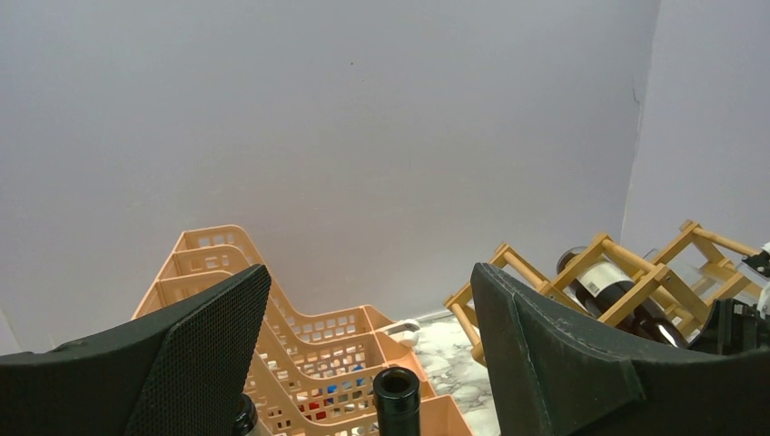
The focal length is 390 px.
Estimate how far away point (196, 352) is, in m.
0.092
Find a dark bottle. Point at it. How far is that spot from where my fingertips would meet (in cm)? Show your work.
Where the fingertips would meet: at (369, 272), depth ≈ 14.9 cm
Dark bottle: at (397, 381), depth ≈ 24.9 cm
Forward = object depth - fingertip depth = 24.9 - 14.9 = 10.0 cm
Right of the fingertips ≈ 1.3 cm
Down from the fingertips ≈ 8.2 cm
Total distance = √(forward² + right² + down²) = √(10.0² + 1.3² + 8.2²) = 13.0 cm
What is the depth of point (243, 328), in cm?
12.2
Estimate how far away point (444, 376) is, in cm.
64.9
